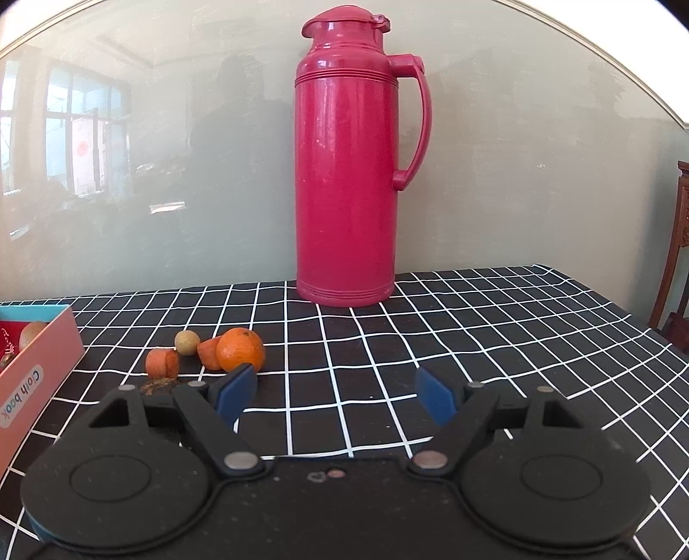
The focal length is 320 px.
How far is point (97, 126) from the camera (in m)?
0.36
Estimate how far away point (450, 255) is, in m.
0.53
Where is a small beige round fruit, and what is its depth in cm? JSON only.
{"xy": [187, 341], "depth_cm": 27.9}
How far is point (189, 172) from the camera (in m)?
0.42
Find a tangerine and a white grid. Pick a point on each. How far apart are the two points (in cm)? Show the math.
Tangerine: pixel (240, 345), depth ≈ 25.3 cm
White grid: pixel (388, 411), depth ≈ 23.1 cm
Gap across the image ≈ 12.7 cm
Depth gap = 25.3 - 23.1 = 2.2 cm
Straight-line distance = sqrt(gap across the image^2 + depth gap^2) = sqrt(12.7^2 + 2.2^2) = 12.9 cm
